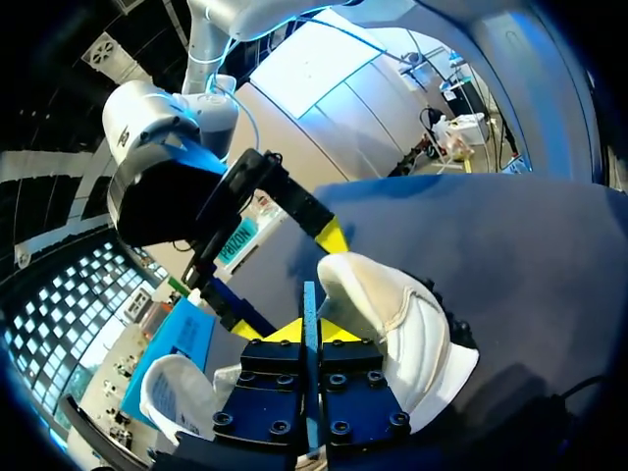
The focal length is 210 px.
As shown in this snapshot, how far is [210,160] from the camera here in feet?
0.480

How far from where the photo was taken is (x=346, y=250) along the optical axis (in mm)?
130

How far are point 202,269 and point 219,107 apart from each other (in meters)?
0.229

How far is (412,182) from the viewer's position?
34.2 cm

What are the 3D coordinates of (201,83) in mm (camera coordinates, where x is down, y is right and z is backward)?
(-430, -305, -387)

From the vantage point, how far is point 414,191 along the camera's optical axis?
31.5 cm

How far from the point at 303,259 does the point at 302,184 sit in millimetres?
1661

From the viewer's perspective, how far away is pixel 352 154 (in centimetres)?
203.4

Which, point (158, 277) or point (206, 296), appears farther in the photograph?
point (158, 277)

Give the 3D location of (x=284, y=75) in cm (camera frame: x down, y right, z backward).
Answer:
(-145.5, -24.9, -138.8)

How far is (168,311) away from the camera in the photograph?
286.8cm

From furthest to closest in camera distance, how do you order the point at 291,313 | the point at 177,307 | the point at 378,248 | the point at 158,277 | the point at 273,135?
the point at 158,277 > the point at 273,135 > the point at 177,307 > the point at 291,313 > the point at 378,248

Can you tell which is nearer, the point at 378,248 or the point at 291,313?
the point at 378,248

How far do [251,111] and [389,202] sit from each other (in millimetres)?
1918

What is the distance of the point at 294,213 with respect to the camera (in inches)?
5.29

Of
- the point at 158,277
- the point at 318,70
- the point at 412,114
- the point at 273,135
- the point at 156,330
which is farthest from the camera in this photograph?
the point at 158,277

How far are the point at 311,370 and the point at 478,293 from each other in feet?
0.486

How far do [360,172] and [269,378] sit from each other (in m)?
2.251

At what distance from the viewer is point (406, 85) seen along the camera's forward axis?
192.5 cm

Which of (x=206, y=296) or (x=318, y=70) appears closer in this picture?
(x=206, y=296)

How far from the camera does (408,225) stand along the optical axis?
270 mm

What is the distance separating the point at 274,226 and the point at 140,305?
3096 mm

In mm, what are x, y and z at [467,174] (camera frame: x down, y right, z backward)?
(-98, 230, -233)
